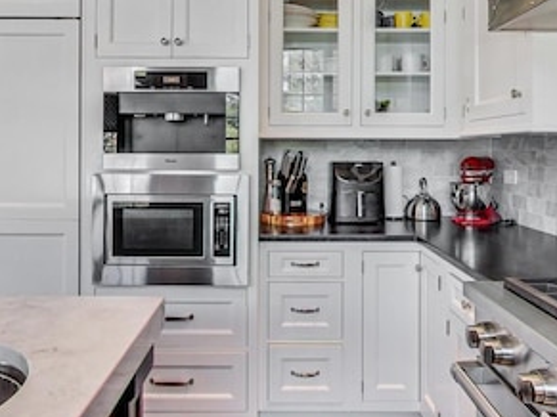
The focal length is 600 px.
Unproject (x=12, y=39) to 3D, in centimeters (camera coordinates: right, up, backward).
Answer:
(-111, 71, -244)

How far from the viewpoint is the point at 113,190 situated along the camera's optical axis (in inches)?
99.1

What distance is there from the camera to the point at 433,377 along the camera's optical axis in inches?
98.8

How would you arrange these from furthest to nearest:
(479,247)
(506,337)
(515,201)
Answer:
(515,201)
(479,247)
(506,337)

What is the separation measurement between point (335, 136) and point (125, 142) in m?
1.03

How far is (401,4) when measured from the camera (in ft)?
9.68

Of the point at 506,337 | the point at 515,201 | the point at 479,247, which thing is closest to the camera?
the point at 506,337

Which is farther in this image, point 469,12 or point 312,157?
point 312,157

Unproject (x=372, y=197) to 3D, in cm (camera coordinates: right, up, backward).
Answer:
(47, 6, -305)

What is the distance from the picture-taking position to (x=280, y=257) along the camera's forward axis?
2686 millimetres

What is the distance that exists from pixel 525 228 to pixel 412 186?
67 centimetres

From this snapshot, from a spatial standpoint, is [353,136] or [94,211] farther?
[353,136]

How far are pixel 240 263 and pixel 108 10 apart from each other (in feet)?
3.93

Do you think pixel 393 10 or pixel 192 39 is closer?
pixel 192 39

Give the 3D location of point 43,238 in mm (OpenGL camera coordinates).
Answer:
(-986, -117, -2538)

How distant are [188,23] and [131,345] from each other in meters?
1.65

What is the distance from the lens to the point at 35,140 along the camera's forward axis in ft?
8.20

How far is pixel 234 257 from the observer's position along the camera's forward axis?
8.45 ft

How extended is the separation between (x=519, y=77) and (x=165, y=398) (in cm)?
190

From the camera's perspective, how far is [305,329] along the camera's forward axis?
2.72 m

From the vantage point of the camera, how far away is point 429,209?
10.1 feet

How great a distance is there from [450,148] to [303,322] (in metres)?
1.28

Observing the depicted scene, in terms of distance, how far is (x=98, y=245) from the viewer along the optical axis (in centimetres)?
254
